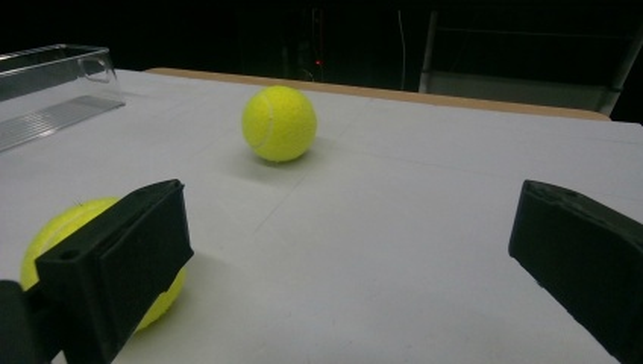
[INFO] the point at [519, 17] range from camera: 49.9 in
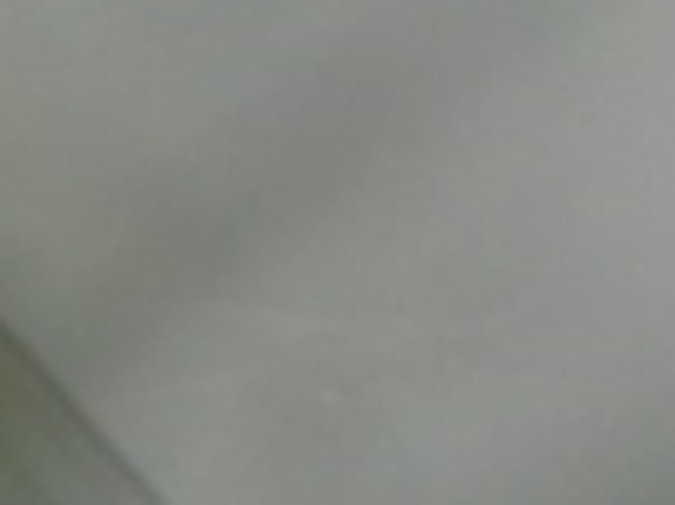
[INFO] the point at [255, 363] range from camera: 7.9 in
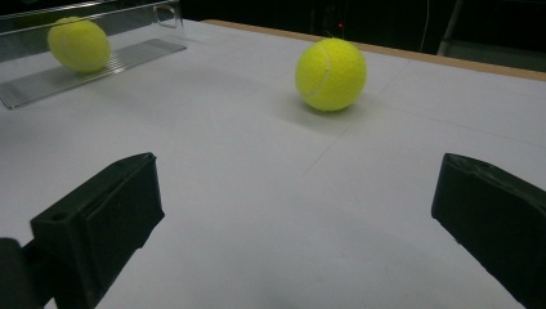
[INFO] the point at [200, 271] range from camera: 5.9 in
